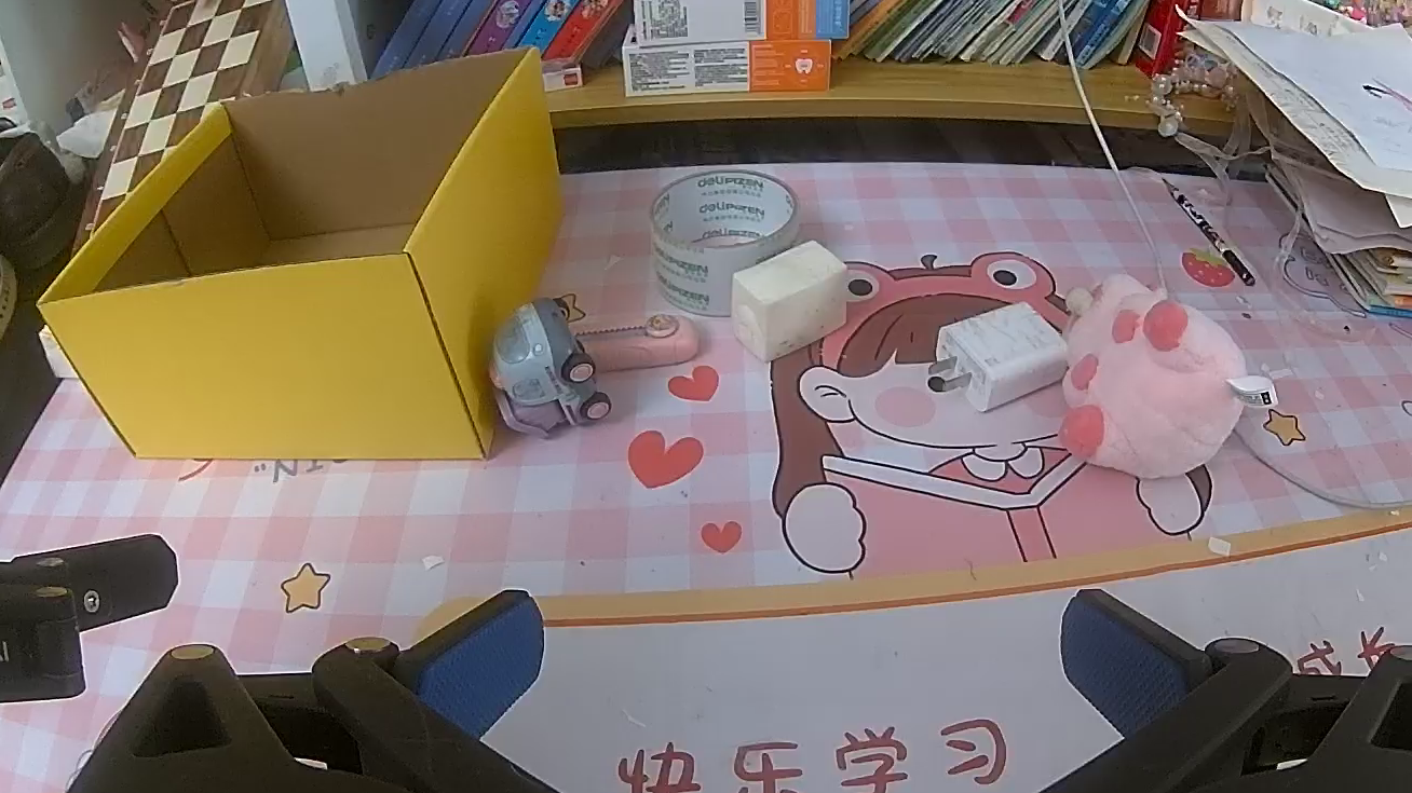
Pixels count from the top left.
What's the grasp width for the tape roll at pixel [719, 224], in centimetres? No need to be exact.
Approximately 7cm.
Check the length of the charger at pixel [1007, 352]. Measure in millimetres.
Approximately 71mm.
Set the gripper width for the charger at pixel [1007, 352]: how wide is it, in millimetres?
Approximately 46mm.
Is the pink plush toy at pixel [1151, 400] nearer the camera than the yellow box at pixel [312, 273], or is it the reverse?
The yellow box.
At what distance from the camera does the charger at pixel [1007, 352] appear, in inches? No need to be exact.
Approximately 15in.
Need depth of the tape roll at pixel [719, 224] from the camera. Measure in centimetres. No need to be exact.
Approximately 48cm.
